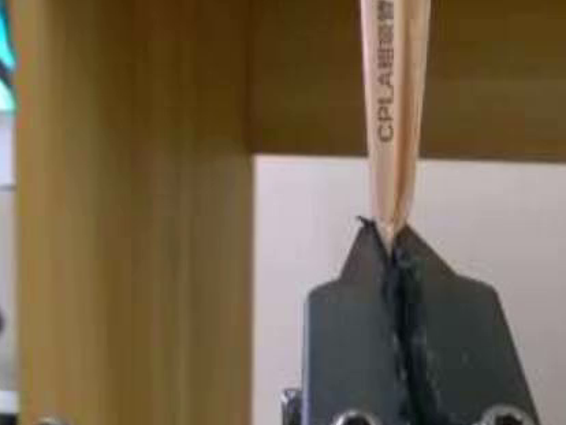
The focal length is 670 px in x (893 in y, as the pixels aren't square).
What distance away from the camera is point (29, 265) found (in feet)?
1.748

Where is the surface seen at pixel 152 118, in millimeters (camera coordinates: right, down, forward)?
(-127, -69, 674)

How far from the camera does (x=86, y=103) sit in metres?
0.589

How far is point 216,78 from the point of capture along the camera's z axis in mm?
784

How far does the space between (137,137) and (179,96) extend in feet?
0.264

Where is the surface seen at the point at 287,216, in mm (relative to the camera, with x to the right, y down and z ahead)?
(11, 7, 1089)

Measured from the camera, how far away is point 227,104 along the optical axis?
810 mm

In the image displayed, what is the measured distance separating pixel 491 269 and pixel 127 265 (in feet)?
1.870

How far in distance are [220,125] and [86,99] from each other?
0.227 metres

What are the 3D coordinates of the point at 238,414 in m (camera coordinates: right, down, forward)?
(-0.055, 0.194, 0.841)

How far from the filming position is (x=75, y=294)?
57.8 centimetres

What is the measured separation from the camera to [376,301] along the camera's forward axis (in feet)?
0.400

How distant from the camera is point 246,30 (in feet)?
2.755

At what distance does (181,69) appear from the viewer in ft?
2.357

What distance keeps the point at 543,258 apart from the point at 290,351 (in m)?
0.412

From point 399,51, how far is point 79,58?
495mm

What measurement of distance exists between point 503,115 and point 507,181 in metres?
0.340

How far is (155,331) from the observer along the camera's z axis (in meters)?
0.680
